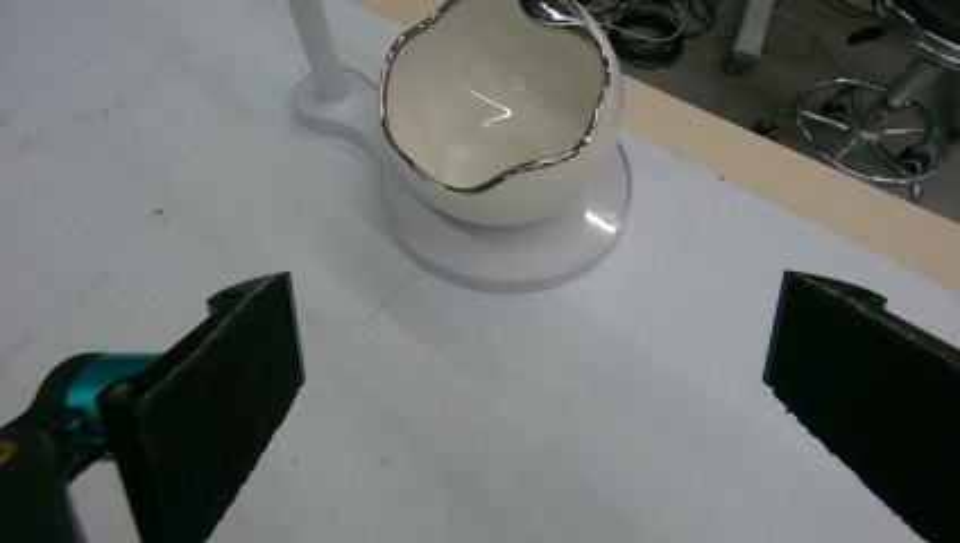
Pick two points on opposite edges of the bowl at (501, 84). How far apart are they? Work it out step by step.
Actual span ≈ 12.7 cm
Edge pixels: (381, 113), (619, 113)
Span in the image = 619 − 381 = 238 px
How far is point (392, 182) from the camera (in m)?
0.319
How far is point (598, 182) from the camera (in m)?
0.323
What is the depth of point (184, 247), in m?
0.310
